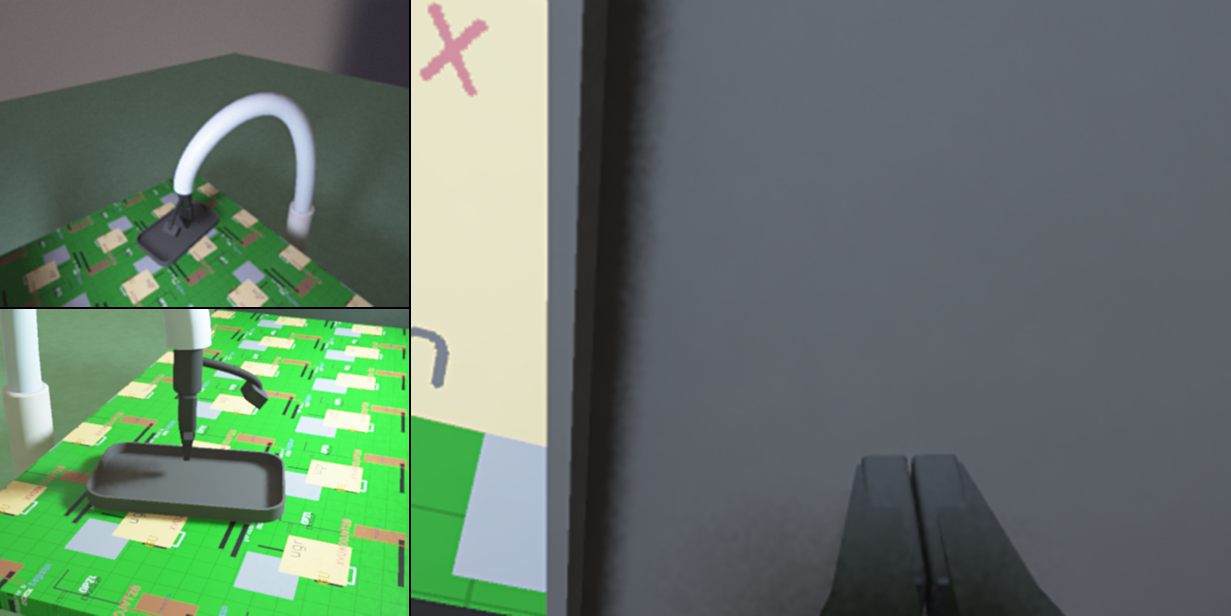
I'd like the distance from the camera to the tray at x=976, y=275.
5.4 inches

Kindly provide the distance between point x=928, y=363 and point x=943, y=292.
0.6 inches

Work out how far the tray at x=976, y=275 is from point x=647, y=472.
2.9 inches

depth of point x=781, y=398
5.9 inches

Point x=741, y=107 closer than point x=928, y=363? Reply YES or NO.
YES

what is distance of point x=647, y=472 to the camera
6.2 inches

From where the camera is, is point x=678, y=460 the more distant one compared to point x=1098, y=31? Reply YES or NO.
YES

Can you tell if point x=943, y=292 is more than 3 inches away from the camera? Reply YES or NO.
YES

